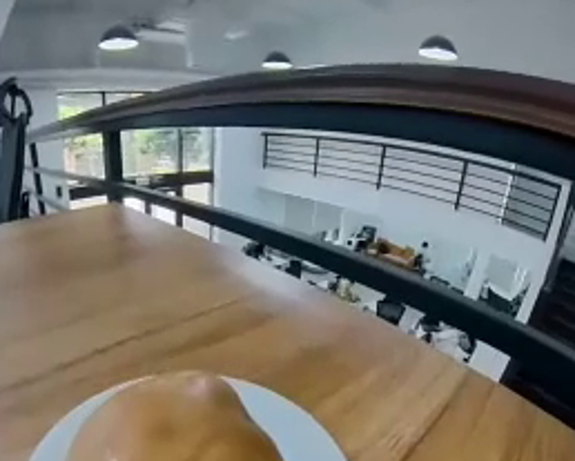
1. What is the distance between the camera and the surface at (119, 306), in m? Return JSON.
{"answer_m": 0.281}
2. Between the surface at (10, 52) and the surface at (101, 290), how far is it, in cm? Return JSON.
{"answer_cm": 576.7}
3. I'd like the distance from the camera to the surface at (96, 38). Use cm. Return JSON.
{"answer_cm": 451.6}
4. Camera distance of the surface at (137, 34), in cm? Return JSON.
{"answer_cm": 485.3}
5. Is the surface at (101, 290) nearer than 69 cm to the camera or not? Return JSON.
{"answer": true}
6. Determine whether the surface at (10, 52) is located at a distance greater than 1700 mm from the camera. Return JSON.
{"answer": true}
